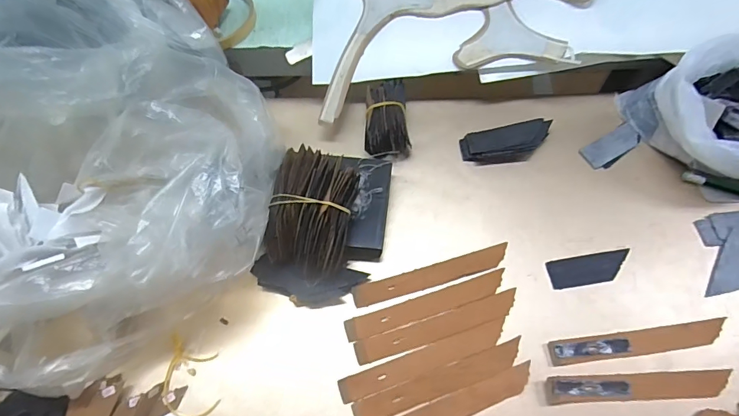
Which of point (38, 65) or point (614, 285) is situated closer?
point (38, 65)

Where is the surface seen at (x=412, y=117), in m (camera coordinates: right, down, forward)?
(0.040, -0.083, 0.405)

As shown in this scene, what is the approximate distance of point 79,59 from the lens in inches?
11.68

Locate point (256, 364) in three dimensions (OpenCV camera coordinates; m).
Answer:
(-0.082, 0.113, 0.316)

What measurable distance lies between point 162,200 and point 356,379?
17.7cm

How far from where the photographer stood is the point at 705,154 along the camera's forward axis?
32.6 centimetres

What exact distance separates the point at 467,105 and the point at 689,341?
9.96 inches

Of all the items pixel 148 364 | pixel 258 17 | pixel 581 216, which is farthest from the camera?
pixel 258 17

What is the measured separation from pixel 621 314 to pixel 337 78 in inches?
11.72

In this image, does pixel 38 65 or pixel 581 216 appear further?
pixel 581 216

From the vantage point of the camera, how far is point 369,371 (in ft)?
1.02

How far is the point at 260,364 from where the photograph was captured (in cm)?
31.6

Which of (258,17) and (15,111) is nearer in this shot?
(15,111)

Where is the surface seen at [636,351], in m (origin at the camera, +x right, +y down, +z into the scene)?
(0.187, 0.101, 0.306)

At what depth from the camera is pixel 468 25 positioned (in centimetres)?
39.7

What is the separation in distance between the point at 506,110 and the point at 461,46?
0.231ft

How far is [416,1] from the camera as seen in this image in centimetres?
41.1

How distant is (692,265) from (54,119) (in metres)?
0.49

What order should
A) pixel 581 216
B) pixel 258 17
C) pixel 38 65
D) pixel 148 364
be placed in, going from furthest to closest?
pixel 258 17, pixel 581 216, pixel 148 364, pixel 38 65

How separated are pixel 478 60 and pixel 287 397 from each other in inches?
12.23

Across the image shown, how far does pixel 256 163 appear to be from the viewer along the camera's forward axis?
0.32 meters

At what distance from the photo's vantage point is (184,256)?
10.45 inches

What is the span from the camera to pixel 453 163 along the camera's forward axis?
1.256 ft
